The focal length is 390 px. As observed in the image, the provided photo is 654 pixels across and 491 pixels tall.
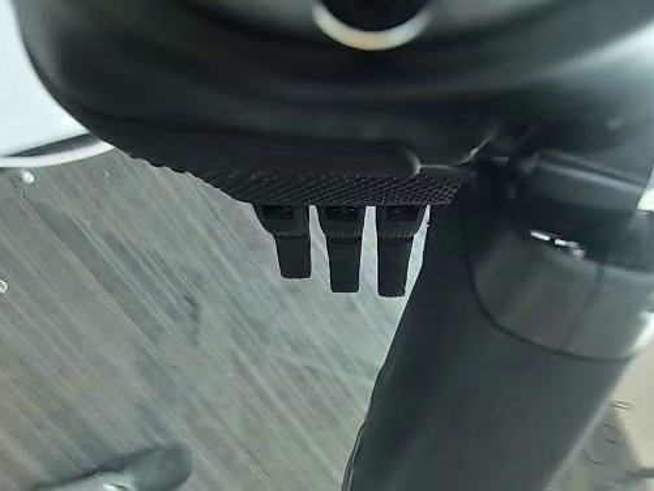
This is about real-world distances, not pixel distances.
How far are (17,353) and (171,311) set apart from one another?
185mm

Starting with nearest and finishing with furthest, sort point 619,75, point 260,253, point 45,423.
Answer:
point 619,75 → point 45,423 → point 260,253

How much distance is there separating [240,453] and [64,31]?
70.6cm

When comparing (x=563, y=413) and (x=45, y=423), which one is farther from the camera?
(x=45, y=423)

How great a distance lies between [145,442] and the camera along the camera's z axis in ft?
1.887

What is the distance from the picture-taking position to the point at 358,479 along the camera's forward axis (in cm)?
8.1

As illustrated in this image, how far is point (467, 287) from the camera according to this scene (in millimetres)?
60

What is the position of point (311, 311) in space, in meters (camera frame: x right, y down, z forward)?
(-0.031, 0.134, 0.799)

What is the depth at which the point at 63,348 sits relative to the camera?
1.827ft

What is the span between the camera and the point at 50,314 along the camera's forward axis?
22.08 inches

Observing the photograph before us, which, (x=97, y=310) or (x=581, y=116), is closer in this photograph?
(x=581, y=116)

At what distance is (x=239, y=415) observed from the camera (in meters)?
0.660

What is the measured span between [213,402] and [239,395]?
0.045 m

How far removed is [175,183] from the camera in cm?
70.6

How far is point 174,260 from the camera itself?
672mm

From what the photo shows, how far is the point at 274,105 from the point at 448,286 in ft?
0.122

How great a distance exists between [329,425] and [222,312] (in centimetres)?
30.6

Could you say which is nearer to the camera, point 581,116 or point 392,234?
point 581,116

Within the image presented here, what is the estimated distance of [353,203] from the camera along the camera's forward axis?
0.323 ft

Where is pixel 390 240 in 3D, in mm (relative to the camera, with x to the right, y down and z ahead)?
(24, -2, 148)

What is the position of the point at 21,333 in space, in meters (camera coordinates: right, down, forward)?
(-0.385, 0.114, 0.543)

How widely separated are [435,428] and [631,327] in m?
0.035

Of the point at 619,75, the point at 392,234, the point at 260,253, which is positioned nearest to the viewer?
the point at 619,75
